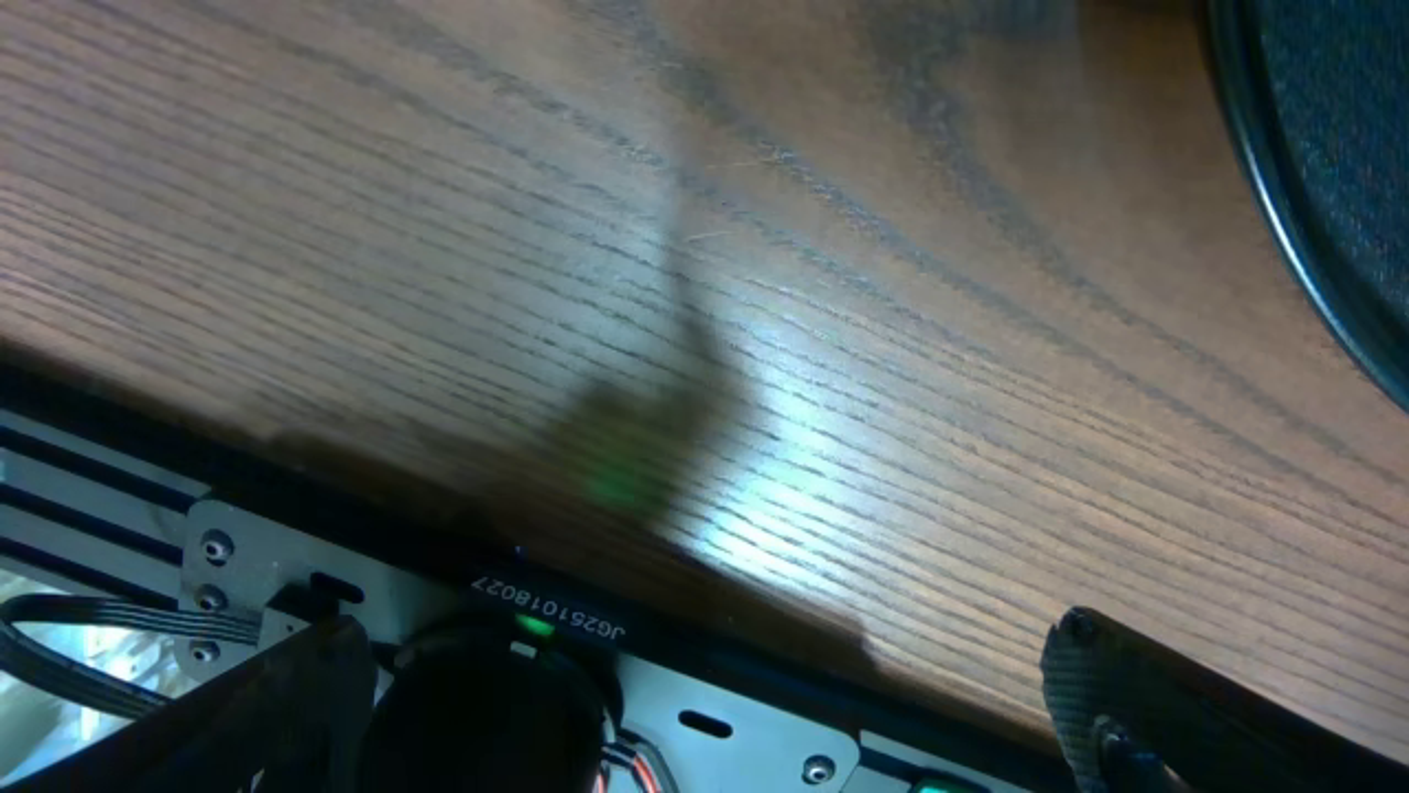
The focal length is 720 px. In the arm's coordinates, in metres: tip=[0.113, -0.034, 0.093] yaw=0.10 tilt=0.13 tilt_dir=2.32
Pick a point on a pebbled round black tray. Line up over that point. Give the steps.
Pebbled round black tray: pixel (1308, 56)
Spot straight below the gripper: (738, 386)
Error right in the picture: about 0.121 m
Error up in the picture: about 0.082 m
Picture right, in the arm's axes = (cos(yaw), sin(yaw)) = (cos(0.10), sin(0.10)) = (0.995, 0.100)
Picture up, in the arm's axes = (-sin(yaw), cos(yaw)) = (-0.100, 0.995)
Move = error right * picture right + error up * picture up = 0.121 * (0.995, 0.100) + 0.082 * (-0.100, 0.995) = (0.112, 0.094) m
Goal = tip + move = (0.113, -0.034) + (0.112, 0.094) = (0.225, 0.060) m
Length of the move = sqrt(0.112^2 + 0.094^2) = 0.146 m
Already lined up (within 0.02 m)? 0.146 >= 0.02, so no
